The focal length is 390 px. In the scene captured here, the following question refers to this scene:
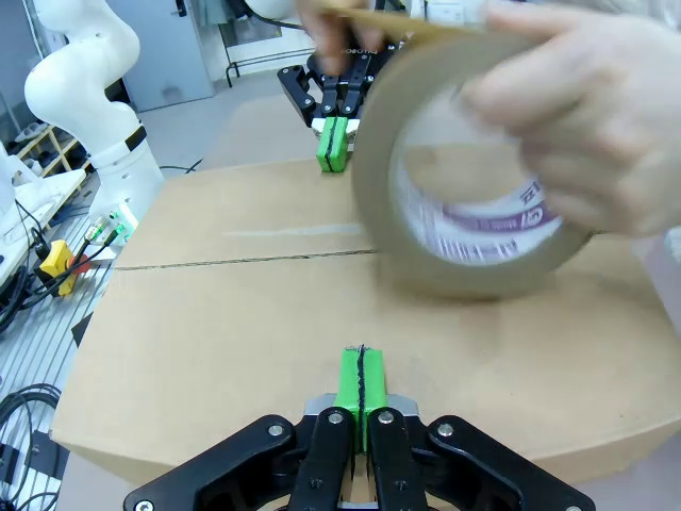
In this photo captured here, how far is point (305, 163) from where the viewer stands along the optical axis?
11.86 inches

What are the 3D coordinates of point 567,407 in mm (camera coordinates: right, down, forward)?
(94, 59, 134)

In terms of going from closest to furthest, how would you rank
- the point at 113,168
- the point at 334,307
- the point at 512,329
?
1. the point at 512,329
2. the point at 334,307
3. the point at 113,168

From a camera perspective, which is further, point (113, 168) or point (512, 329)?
point (113, 168)

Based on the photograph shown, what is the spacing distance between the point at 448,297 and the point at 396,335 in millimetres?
36

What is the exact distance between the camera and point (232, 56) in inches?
138.22

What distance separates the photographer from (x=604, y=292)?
0.169m

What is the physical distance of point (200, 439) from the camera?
147 mm

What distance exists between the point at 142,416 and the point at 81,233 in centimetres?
78.8

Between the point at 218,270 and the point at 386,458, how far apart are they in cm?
17.7

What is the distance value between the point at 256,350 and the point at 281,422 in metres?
0.082

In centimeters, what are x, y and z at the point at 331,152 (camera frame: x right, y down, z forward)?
(-0.8, -8.1, 27.3)

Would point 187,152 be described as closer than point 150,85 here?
Yes

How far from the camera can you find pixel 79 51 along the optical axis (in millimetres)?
422

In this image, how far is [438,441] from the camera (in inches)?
3.44

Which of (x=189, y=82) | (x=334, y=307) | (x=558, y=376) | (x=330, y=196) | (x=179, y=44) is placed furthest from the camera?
(x=189, y=82)

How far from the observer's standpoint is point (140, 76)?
3.227 metres

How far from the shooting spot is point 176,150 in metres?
2.633

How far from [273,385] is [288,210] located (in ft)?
0.445

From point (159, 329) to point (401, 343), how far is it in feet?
0.422

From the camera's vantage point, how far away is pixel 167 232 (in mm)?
259

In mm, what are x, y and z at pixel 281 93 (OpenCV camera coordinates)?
(-525, -1487, 3112)

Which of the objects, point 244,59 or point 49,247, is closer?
point 49,247
